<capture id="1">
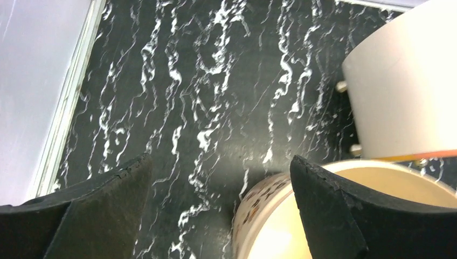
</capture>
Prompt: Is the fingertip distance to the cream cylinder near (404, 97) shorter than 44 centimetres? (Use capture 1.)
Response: yes

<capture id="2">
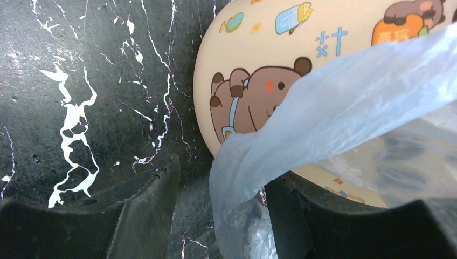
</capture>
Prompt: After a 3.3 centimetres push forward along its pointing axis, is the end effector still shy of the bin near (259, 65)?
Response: yes

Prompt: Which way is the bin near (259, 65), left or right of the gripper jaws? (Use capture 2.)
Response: right

